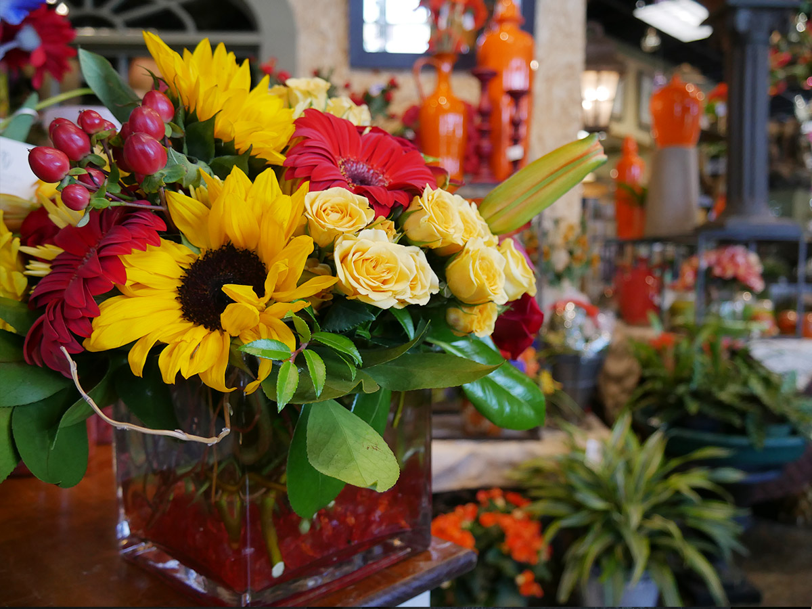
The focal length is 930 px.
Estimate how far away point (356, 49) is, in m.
2.170
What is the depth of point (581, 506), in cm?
165.3
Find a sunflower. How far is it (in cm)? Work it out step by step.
Location: (214, 281)
Opposite edges: (130, 362), (306, 189)
Size in the image = √((306 − 130)² + (362 − 189)²) = 247 px
Real size ≈ 12.2 cm
Depth = focal length × real size ÷ size in the image = 930 × 12.2 ÷ 247 = 45.9 cm
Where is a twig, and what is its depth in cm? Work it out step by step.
Location: (145, 430)
Opposite edges: (74, 384), (216, 442)
Size in the image = √((216 − 74)² + (442 − 384)²) = 153 px
Real size ≈ 7.4 cm
Depth = focal length × real size ÷ size in the image = 930 × 7.4 ÷ 153 = 45.0 cm
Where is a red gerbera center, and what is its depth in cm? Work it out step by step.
Location: (357, 161)
Opposite edges: (294, 138), (435, 187)
Size in the image = √((435 − 294)² + (187 − 138)²) = 149 px
Real size ≈ 8.2 cm
Depth = focal length × real size ÷ size in the image = 930 × 8.2 ÷ 149 = 51.2 cm
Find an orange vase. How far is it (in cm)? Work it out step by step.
Location: (442, 116)
Opposite edges: (434, 56), (450, 178)
Size in the image = √((450 − 434)² + (178 − 56)²) = 123 px
Real size ≈ 23.6 cm
Depth = focal length × real size ÷ size in the image = 930 × 23.6 ÷ 123 = 178.4 cm
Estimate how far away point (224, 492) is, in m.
0.503
